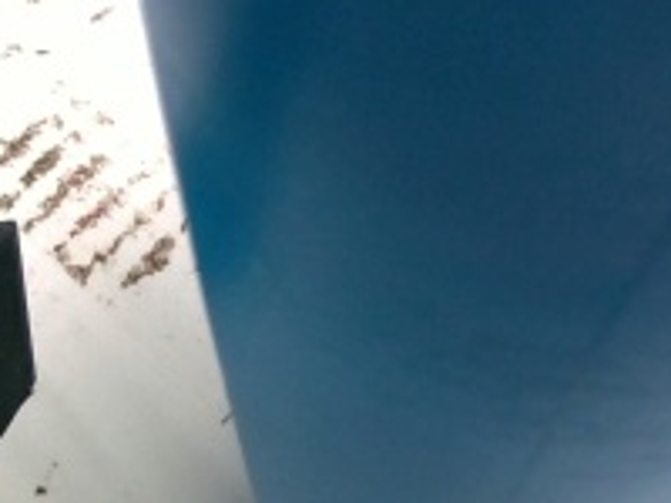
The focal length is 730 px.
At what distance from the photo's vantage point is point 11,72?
0.690 ft

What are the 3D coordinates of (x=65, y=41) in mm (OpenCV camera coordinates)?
(-83, -65, 217)

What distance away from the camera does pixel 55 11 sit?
22.5 centimetres

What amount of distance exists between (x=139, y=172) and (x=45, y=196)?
2.5cm

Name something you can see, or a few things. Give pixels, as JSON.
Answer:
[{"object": "blue bottle", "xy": [598, 142]}]

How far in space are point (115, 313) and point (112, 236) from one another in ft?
0.072

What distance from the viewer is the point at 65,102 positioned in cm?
20.5

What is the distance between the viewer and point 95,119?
0.661 ft

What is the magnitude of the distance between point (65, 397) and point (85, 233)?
4.3 centimetres

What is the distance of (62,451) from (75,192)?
0.068 metres

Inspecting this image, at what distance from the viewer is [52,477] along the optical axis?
0.151 meters

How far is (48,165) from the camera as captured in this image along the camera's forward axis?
0.633 ft

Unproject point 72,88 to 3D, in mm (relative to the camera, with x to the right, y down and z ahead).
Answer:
(-77, -48, 207)

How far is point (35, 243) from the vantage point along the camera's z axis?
180 millimetres

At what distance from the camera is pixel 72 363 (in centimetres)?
16.4
